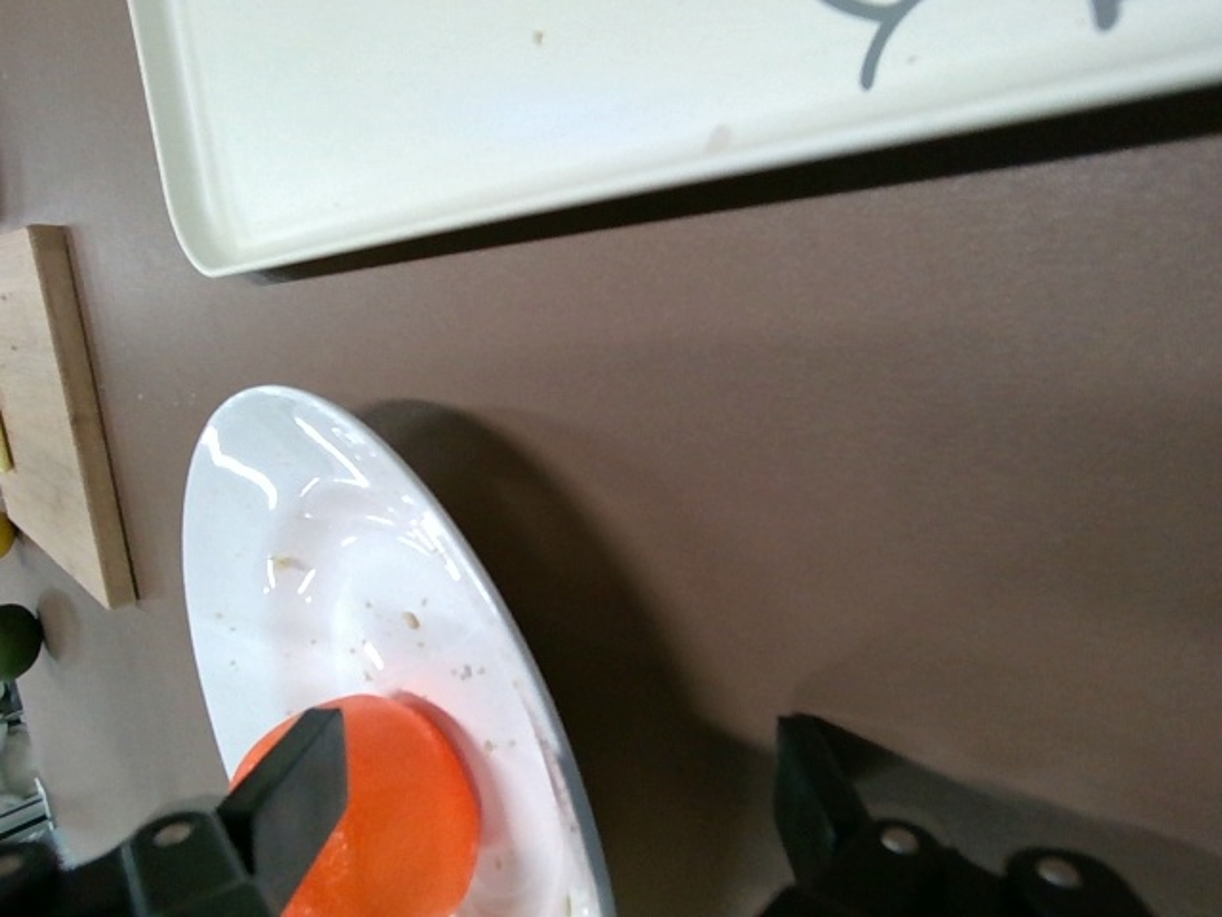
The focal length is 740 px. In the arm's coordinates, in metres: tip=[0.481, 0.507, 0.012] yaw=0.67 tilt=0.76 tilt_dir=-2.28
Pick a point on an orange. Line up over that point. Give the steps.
Orange: at (396, 858)
Spot straight below the gripper: (617, 699)
Offset right in the picture ~ -0.033 m
Offset up in the picture ~ -0.037 m
Picture right, in the arm's axes = (cos(yaw), sin(yaw)) = (cos(0.67), sin(0.67)) = (0.784, 0.621)
Picture up, in the arm's axes = (-sin(yaw), cos(yaw)) = (-0.621, 0.784)
Move = offset right * picture right + offset up * picture up = -0.033 * (0.784, 0.621) + (-0.037) * (-0.621, 0.784) = (-0.003, -0.050) m
Target = tip + move = (0.481, 0.507) + (-0.003, -0.050) = (0.478, 0.457) m
Distance to move = sqrt((-0.003)**2 + (-0.050)**2) = 0.050 m
Already lined up (within 0.02 m)? 0.050 >= 0.02, so no
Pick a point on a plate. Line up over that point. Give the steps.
Plate: at (333, 581)
Spot straight below the gripper: (617, 699)
Offset right in the picture ~ -0.111 m
Offset up in the picture ~ 0.004 m
Picture right, in the arm's axes = (cos(yaw), sin(yaw)) = (cos(0.67), sin(0.67)) = (0.784, 0.621)
Picture up, in the arm's axes = (-sin(yaw), cos(yaw)) = (-0.621, 0.784)
Move = offset right * picture right + offset up * picture up = -0.111 * (0.784, 0.621) + 0.004 * (-0.621, 0.784) = (-0.090, -0.066) m
Target = tip + move = (0.481, 0.507) + (-0.090, -0.066) = (0.391, 0.441) m
Distance to move = sqrt((-0.090)**2 + (-0.066)**2) = 0.112 m
Already lined up (within 0.02 m)? 0.112 >= 0.02, so no
